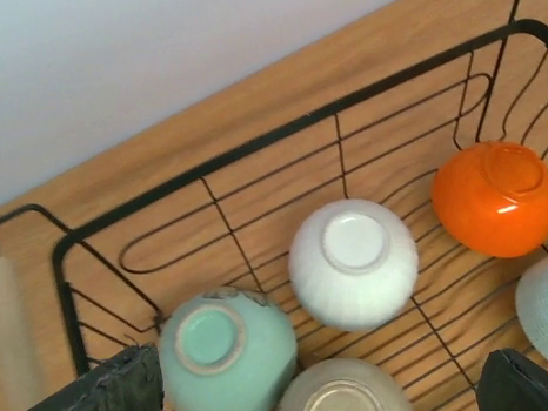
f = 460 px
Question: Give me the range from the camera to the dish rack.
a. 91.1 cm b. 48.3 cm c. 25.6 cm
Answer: b. 48.3 cm

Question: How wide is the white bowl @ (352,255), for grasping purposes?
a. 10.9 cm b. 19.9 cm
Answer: a. 10.9 cm

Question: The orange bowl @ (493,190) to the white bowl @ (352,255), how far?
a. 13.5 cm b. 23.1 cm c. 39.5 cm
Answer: a. 13.5 cm

